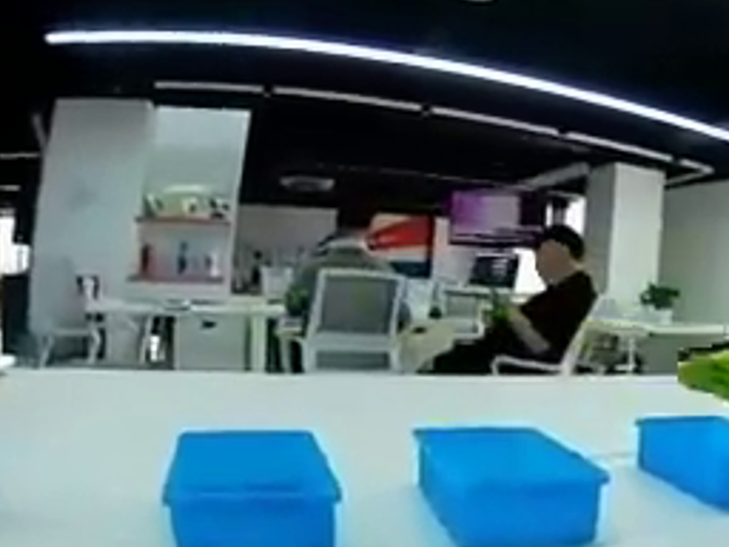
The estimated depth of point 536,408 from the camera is 885 millimeters.
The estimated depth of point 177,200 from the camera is 4126 millimeters.
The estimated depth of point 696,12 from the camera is 2747 millimeters.
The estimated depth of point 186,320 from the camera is 3185 millimeters.
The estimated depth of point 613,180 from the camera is 5160 millimeters.
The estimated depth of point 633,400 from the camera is 971 millimeters.
